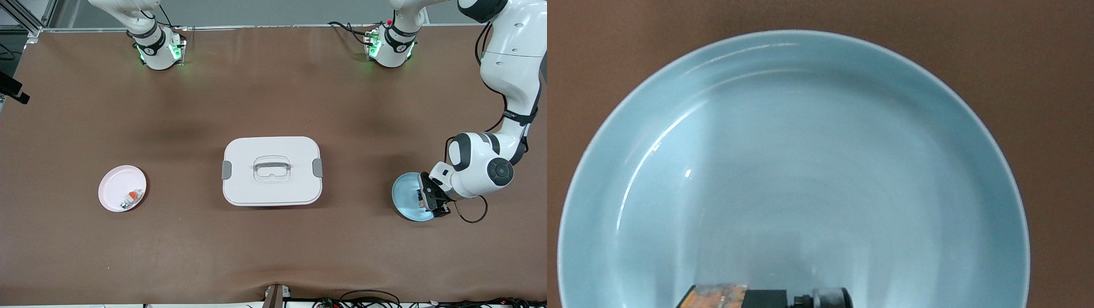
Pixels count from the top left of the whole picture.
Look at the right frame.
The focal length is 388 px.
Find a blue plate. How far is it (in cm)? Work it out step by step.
Position in the image: (790, 148)
Opposite edges: (559, 229), (1027, 229)
Size in pixels = 1027 − 559 = 468 px
Real size ≈ 18.1 cm
Depth = focal length × real size ÷ size in pixels = 388 × 18.1 ÷ 468 = 15.0 cm
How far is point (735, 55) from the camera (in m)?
0.152
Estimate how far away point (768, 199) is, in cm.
16.3
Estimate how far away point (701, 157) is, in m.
0.161
